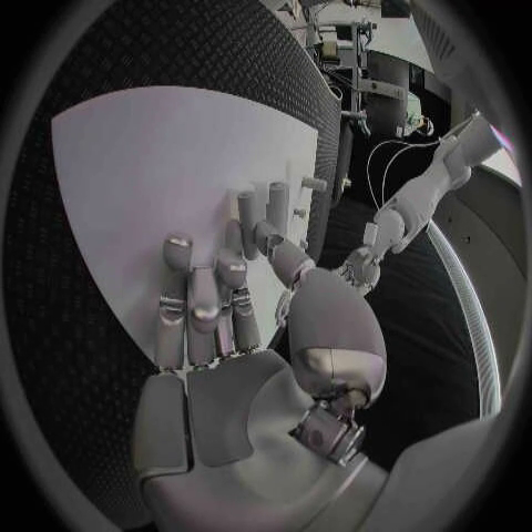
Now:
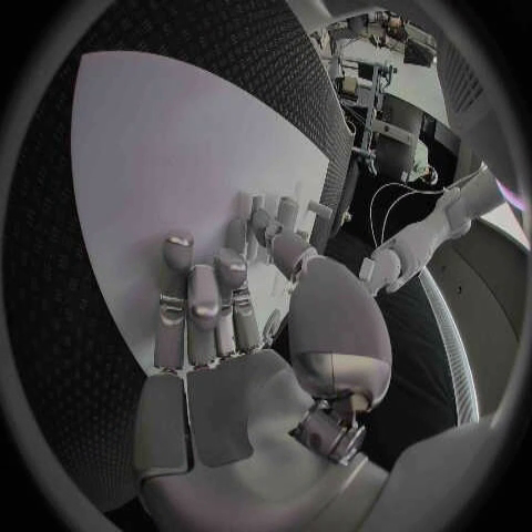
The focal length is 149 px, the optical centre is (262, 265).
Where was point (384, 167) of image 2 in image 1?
[377, 125]
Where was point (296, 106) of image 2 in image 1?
[277, 91]
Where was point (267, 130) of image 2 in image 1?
[251, 123]
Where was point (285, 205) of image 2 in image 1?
[276, 191]
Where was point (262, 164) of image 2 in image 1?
[251, 157]
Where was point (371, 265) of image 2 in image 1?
[375, 229]
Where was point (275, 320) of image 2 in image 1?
[286, 299]
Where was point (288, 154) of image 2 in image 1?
[276, 139]
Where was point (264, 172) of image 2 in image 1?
[254, 164]
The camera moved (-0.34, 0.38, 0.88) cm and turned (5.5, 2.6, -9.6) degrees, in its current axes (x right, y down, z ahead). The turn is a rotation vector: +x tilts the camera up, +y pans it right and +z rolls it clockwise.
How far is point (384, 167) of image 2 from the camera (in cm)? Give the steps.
In image 1: (377, 125)
Lens distortion: too large to triangulate
Estimated depth ~ 83.4 cm
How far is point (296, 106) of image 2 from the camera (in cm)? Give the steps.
In image 1: (277, 91)
Lens distortion: too large to triangulate
Estimated depth ~ 13.5 cm
